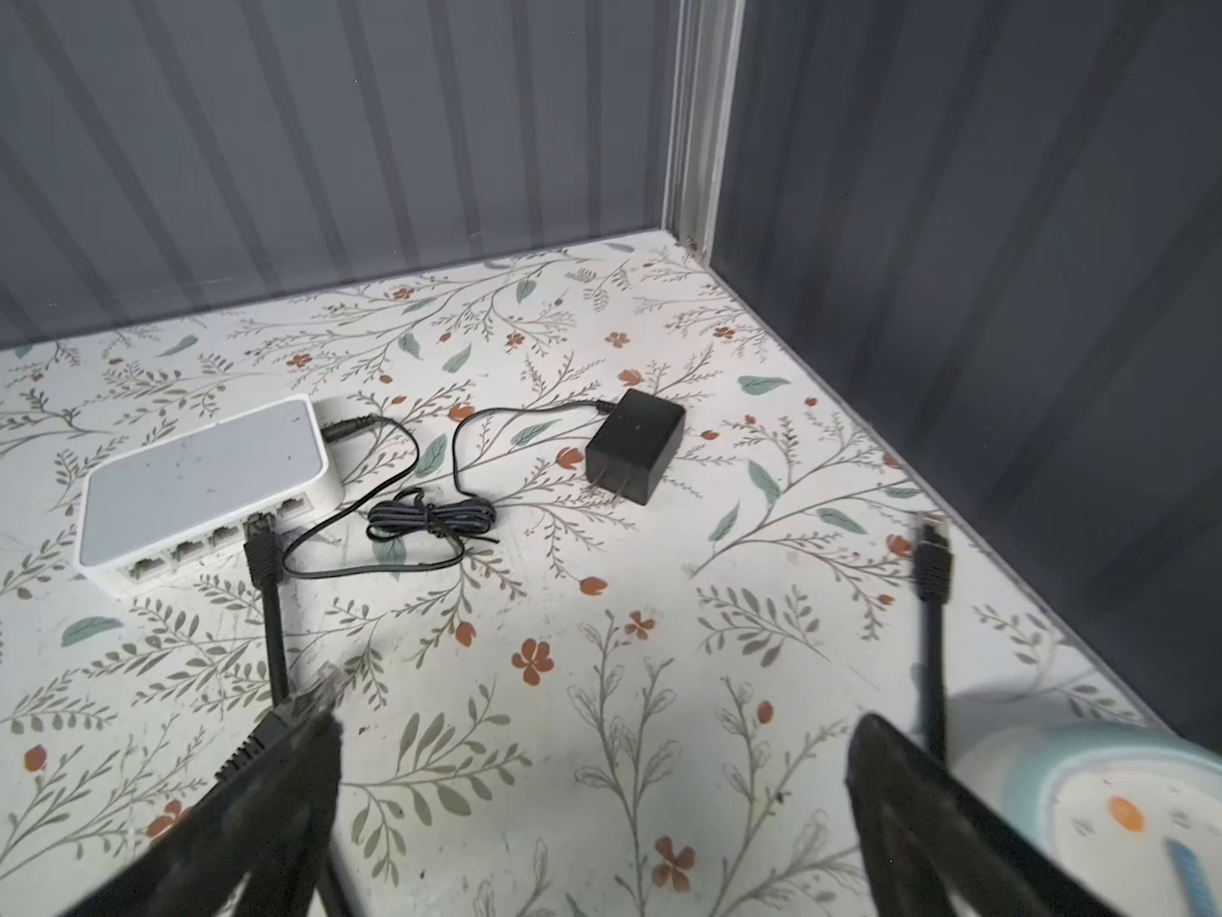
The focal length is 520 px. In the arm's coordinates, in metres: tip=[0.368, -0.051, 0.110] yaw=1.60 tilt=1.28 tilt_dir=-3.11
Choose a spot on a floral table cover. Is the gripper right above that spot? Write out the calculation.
Floral table cover: at (609, 692)
Going straight down, the gripper lands at: (590, 865)
Gap right in the image: about 0.007 m
Gap up in the image: about 0.050 m
Image right, in the arm's axes = (cos(yaw), sin(yaw)) = (cos(1.60), sin(1.60)) = (-0.029, 1.000)
Image up, in the arm's axes = (-sin(yaw), cos(yaw)) = (-1.000, -0.029)
Move = gap right * image right + gap up * image up = 0.007 * (-0.029, 1.000) + 0.050 * (-1.000, -0.029) = (-0.050, 0.006) m
Goal = tip + move = (0.368, -0.051) + (-0.050, 0.006) = (0.318, -0.045) m
Distance to move = sqrt((-0.050)^2 + 0.006^2) = 0.050 m
Lined up (within 0.02 m)? 0.050 >= 0.02, so no
